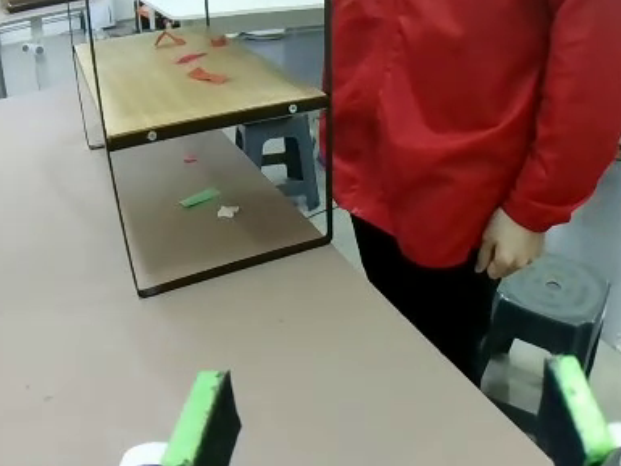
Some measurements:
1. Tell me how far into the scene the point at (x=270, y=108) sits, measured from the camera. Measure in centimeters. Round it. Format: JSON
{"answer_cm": 50}
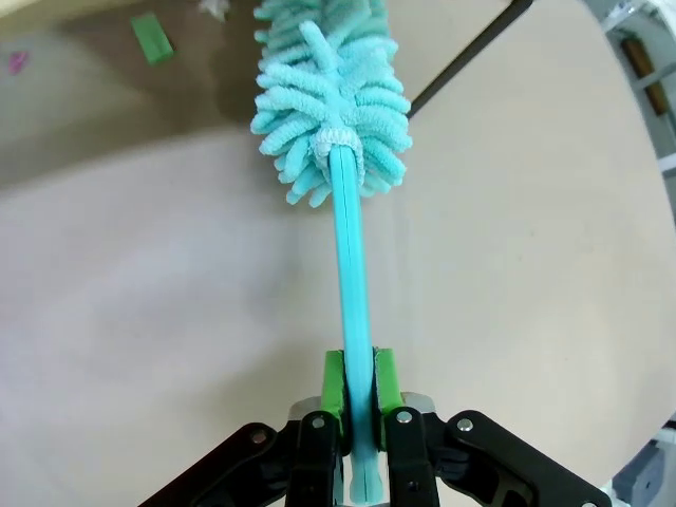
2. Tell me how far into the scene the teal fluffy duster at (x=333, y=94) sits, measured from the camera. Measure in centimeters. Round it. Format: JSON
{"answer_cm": 13}
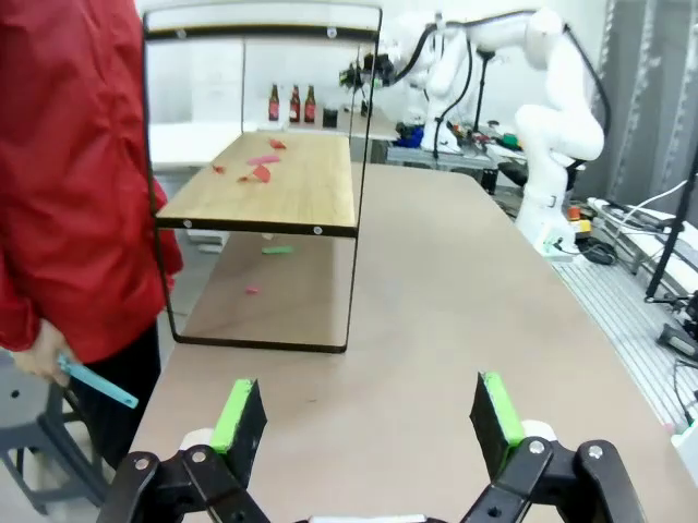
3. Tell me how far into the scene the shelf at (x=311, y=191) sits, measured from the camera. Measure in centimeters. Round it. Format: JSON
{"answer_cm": 44}
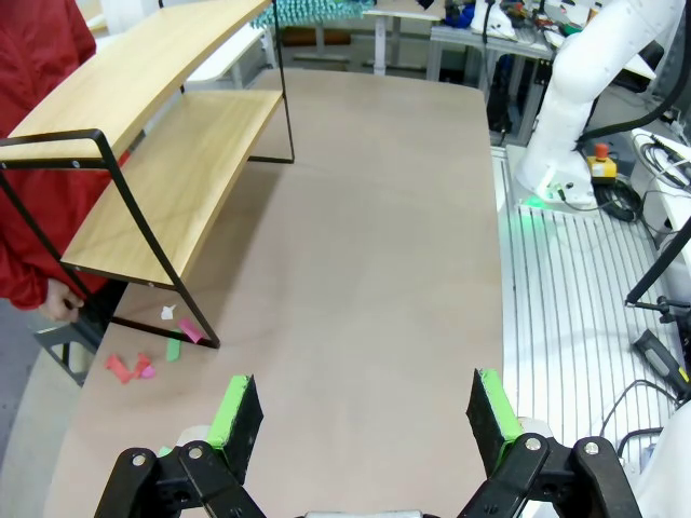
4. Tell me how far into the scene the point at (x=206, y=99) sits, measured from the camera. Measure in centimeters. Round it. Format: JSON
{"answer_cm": 62}
